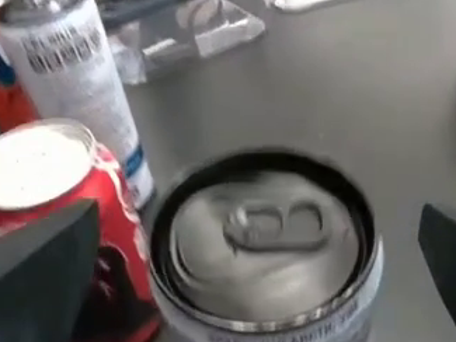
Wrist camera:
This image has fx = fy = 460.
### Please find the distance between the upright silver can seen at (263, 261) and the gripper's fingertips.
Close to 12 mm.

